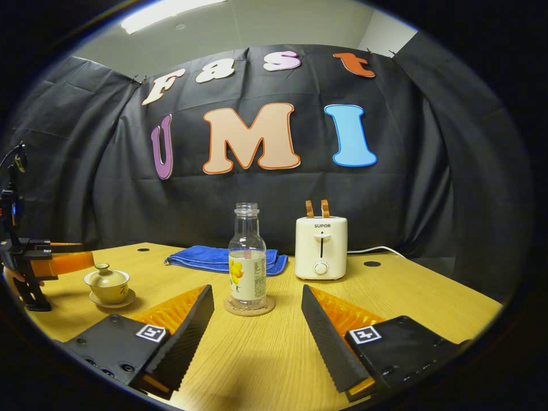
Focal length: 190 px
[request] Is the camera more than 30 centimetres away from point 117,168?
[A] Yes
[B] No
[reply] [A] Yes
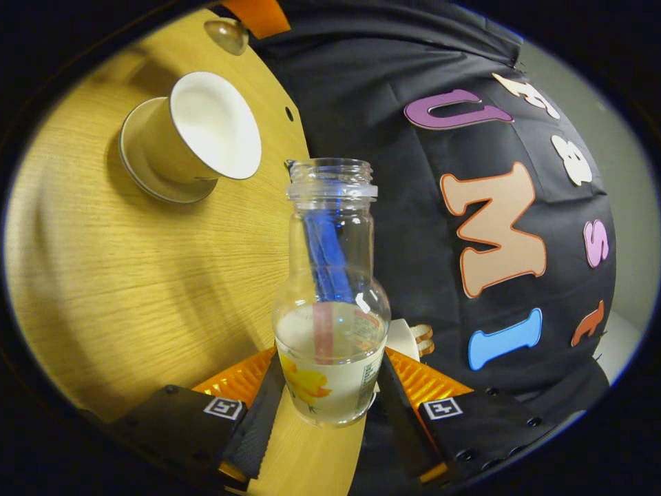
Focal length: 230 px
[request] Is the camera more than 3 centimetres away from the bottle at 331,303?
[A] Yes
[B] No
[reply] [A] Yes
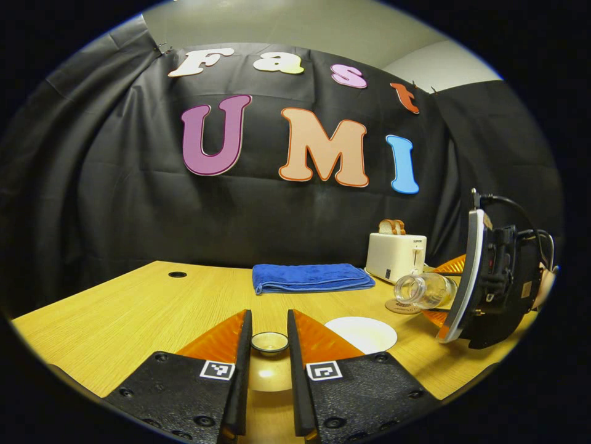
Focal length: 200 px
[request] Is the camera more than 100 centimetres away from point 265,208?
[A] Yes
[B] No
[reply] [B] No
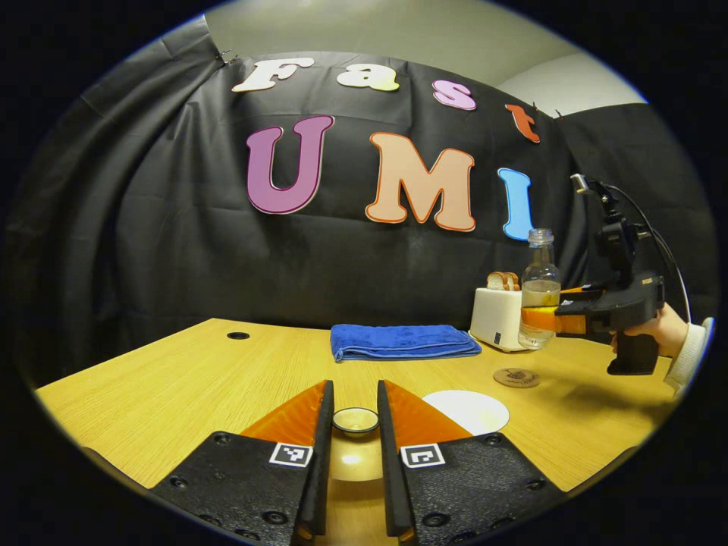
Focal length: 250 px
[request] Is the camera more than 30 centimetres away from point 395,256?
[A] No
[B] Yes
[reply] [B] Yes
